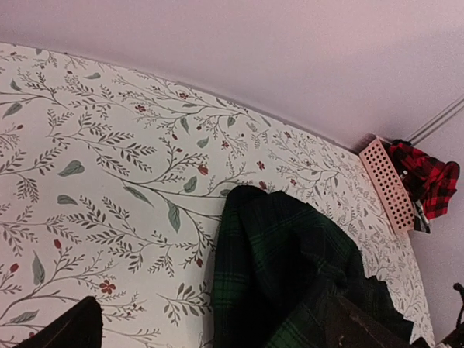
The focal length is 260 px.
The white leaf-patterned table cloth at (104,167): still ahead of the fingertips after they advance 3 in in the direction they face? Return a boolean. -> True
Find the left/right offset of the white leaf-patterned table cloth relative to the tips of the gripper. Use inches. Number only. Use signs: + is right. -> -5.0
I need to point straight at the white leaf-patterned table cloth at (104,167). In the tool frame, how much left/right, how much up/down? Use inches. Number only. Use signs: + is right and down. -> (-5.0, 0.9)
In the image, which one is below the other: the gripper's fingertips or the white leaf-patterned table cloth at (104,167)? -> The gripper's fingertips
